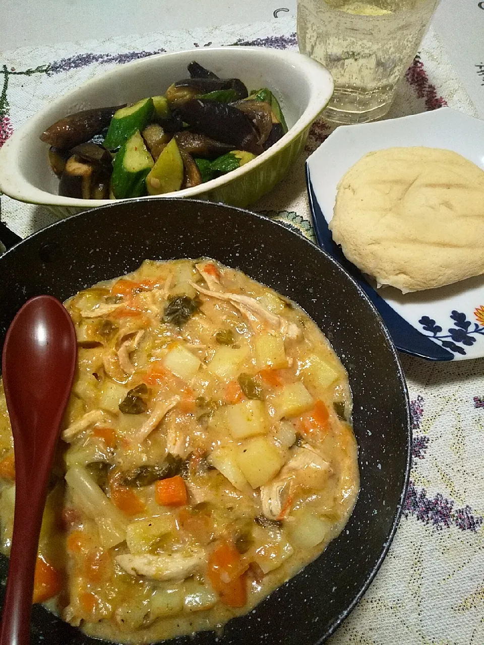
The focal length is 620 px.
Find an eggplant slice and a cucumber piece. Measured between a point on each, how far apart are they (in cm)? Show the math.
Eggplant slice: pixel (221, 124), depth ≈ 40.6 cm
Cucumber piece: pixel (131, 168), depth ≈ 38.9 cm
Gap in the image plane ≈ 6.6 cm
Depth gap = 40.6 − 38.9 = 1.7 cm
Total distance = √(gap in the image plane² + depth gap²) = √(6.6² + 1.7²) = 6.8 cm
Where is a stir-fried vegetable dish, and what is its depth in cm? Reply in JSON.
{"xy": [164, 138], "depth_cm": 41.4}
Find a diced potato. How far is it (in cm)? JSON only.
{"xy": [147, 532], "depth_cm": 30.5}
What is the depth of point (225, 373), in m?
0.347
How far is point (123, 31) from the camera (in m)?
0.560
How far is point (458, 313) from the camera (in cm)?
37.0
